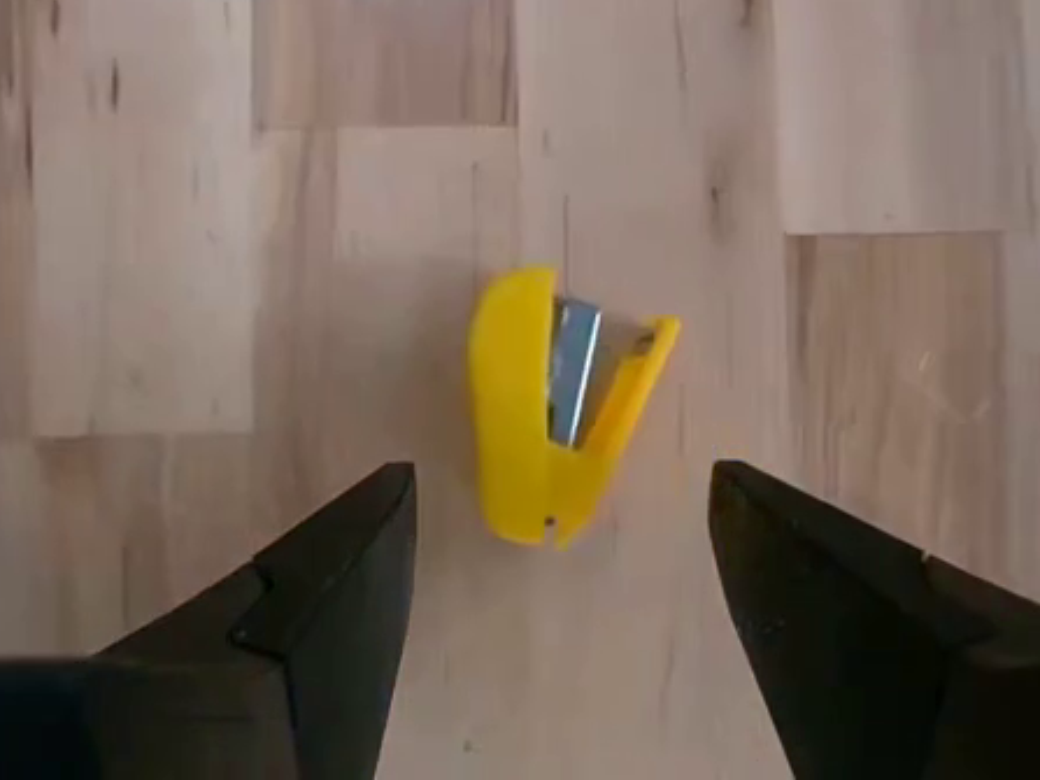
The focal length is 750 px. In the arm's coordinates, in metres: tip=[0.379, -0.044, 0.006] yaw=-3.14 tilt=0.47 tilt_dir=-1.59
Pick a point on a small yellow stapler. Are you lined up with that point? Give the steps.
Small yellow stapler: pixel (564, 364)
Where the gripper would land: (571, 488)
Gap right in the image ~ -0.001 m
Gap up in the image ~ 0.018 m
Image right, in the arm's axes = (cos(yaw), sin(yaw)) = (cos(-3.14), sin(-3.14)) = (-1.000, -0.002)
Image up, in the arm's axes = (-sin(yaw), cos(yaw)) = (0.002, -1.000)
Move = gap right * image right + gap up * image up = -0.001 * (-1.000, -0.002) + 0.018 * (0.002, -1.000) = (0.001, -0.018) m
Goal = tip + move = (0.379, -0.044) + (0.001, -0.018) = (0.380, -0.062) m
Length of the move = sqrt(0.001**2 + (-0.018)**2) = 0.018 m
Lined up (within 0.02 m)? 0.018 < 0.02, so yes
